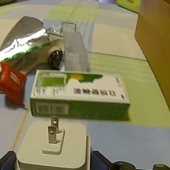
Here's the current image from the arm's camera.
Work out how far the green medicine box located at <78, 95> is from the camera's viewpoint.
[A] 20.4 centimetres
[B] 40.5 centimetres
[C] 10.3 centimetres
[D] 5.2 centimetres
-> A
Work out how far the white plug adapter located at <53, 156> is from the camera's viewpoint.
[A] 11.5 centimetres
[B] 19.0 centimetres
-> A
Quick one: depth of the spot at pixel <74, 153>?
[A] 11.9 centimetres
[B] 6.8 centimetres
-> A
